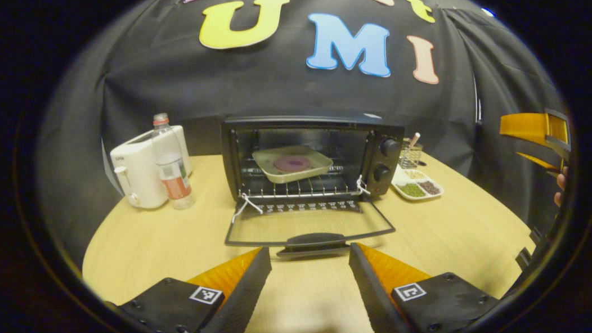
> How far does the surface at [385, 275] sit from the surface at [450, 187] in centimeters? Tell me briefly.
As the crow flies, the surface at [450, 187] to the surface at [385, 275] is 55.8 centimetres.
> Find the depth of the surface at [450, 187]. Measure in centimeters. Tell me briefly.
The surface at [450, 187] is at a depth of 42.0 centimetres.
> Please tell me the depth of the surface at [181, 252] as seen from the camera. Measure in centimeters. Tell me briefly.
The camera sees the surface at [181, 252] at a depth of 24.2 centimetres.
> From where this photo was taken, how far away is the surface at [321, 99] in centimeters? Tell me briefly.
The distance between the lens and the surface at [321, 99] is 61.0 centimetres.
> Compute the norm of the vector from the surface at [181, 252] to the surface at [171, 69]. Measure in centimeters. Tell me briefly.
The surface at [181, 252] and the surface at [171, 69] sit about 68.4 centimetres from each other.
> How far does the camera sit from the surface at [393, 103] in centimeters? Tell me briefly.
The surface at [393, 103] appears at a camera distance of 64.3 centimetres.
